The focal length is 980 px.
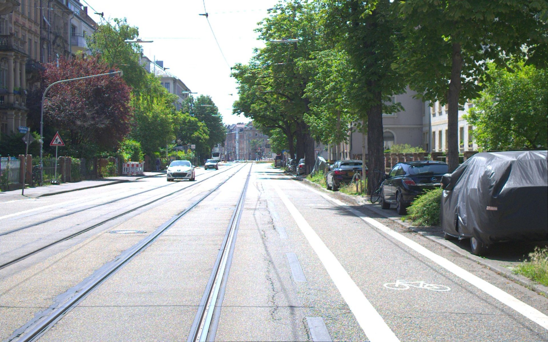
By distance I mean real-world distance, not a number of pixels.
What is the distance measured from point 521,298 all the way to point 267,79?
65104mm

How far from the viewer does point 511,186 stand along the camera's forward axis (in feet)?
49.8

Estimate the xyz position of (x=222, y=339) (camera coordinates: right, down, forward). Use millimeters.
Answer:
(-423, 1460, 8341)

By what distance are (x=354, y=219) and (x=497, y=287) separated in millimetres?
12725

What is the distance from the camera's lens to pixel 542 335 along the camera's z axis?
9074 mm

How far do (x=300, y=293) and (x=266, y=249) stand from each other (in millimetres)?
5349

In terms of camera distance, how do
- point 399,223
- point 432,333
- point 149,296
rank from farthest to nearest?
point 399,223
point 149,296
point 432,333

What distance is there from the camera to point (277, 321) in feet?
30.4

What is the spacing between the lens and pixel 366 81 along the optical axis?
111ft

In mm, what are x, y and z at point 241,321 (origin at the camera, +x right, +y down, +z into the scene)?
(-284, 1436, 9181)

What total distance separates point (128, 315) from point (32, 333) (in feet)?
3.96

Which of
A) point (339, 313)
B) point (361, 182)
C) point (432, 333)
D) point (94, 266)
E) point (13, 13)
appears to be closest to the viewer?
point (432, 333)

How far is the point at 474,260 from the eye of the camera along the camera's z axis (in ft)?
51.5

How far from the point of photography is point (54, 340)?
8.15 m

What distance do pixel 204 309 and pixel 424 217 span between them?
1345cm

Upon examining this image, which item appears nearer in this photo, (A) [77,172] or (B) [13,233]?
(B) [13,233]

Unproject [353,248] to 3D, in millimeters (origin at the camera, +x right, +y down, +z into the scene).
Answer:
(1424, 1409, 17150)

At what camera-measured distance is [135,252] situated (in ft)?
52.5

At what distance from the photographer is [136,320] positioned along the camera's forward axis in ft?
30.2

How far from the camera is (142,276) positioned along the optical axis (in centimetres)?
1276

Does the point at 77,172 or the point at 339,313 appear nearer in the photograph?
the point at 339,313

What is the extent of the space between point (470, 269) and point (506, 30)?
30.7ft

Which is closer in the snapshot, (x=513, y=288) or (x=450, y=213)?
(x=513, y=288)
